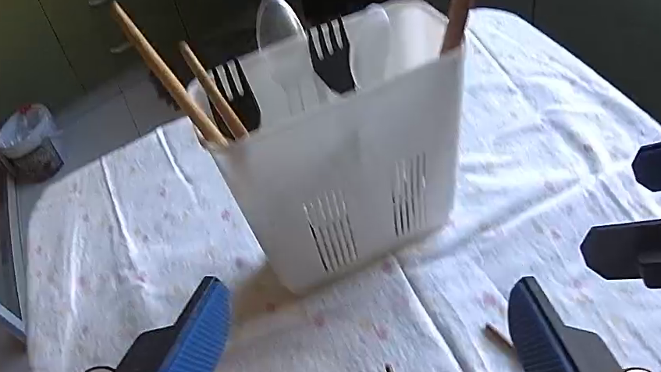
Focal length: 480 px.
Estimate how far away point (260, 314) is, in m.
0.325
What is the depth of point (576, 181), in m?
0.374
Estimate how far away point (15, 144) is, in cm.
137.6
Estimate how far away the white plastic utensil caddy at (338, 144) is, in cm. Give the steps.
True size ≈ 13.5 cm
Edges: (231, 193), (462, 88)
Size in pixels = √((462 - 231)² + (193 - 88)²) = 254 px
Depth = focal length × true size / size in pixels = 480 × 13.5 / 254 = 25.5 cm
